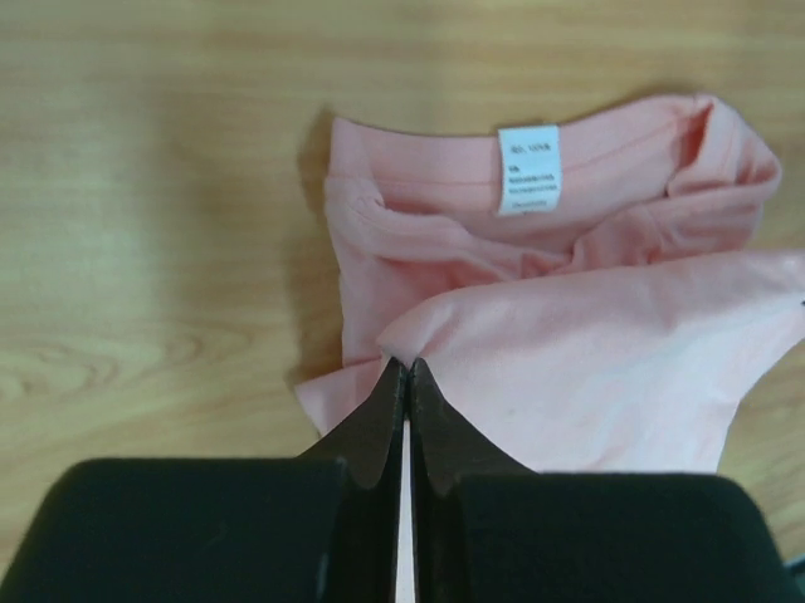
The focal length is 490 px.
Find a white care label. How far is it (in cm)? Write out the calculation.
Pixel: (530, 150)
Edge pixels: (530, 127), (530, 211)
Apparent size = 211 - 127 = 84 px
Physical size ≈ 3.3 cm
Distance from the camera = focal length · physical size / apparent size = 490 · 3.3 / 84 = 19.2 cm
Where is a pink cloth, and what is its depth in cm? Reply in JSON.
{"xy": [601, 329], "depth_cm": 18.9}
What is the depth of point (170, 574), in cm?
2.9
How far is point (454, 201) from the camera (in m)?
0.193
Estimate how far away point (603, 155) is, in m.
0.207
